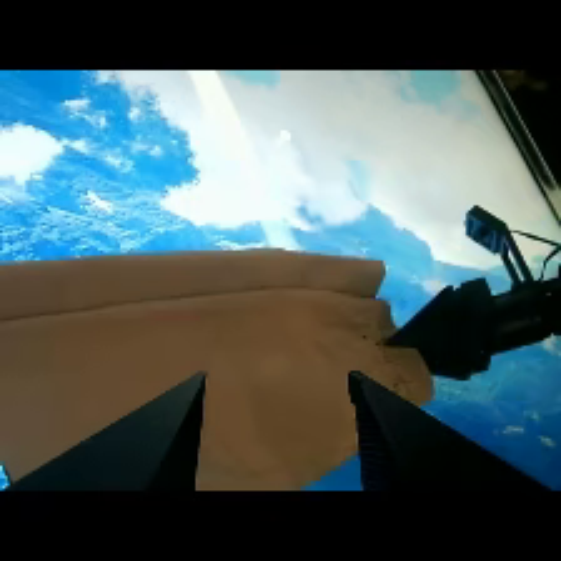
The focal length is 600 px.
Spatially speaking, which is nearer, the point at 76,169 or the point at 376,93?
the point at 76,169

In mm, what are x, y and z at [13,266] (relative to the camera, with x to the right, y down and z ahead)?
(-186, -18, 452)

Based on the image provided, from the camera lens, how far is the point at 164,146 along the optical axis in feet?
1.947

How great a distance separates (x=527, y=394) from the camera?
74.6cm

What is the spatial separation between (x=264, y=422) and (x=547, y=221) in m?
0.684

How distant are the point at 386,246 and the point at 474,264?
0.158 m

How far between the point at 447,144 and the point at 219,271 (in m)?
0.521

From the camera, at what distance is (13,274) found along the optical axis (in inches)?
17.61

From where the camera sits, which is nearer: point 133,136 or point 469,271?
point 133,136

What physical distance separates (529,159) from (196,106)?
0.645 meters

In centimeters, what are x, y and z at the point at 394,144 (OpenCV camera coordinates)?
(18.1, -20.1, 82.3)

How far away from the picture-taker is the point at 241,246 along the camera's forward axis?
60.4cm

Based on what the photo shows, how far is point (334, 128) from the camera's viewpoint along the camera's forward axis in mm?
763

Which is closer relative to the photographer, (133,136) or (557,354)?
(133,136)

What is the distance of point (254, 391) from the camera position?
51.9 cm

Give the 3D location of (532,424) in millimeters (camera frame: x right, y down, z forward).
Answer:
(329, 164, 733)

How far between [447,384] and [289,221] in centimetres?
25.7

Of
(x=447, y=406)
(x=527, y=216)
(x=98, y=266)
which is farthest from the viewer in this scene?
(x=527, y=216)

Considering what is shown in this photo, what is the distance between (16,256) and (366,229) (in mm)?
412

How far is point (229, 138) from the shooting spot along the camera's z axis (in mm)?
650

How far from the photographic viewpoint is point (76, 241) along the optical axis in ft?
1.633

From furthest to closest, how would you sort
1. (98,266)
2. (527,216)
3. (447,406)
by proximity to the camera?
(527,216), (447,406), (98,266)

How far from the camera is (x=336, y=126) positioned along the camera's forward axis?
0.768m
